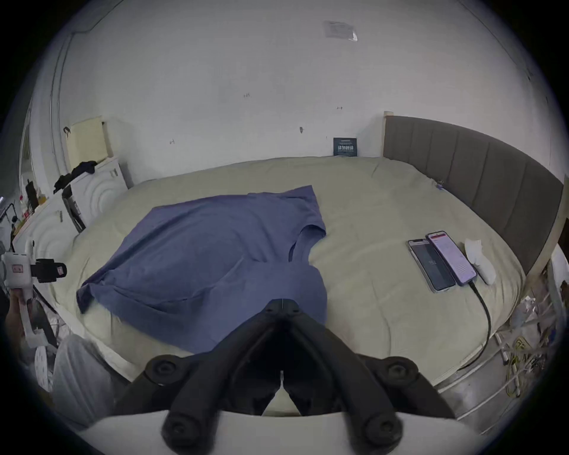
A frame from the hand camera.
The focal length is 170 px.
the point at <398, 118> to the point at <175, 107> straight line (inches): 60
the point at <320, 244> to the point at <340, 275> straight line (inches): 3
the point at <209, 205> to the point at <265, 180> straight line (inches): 11
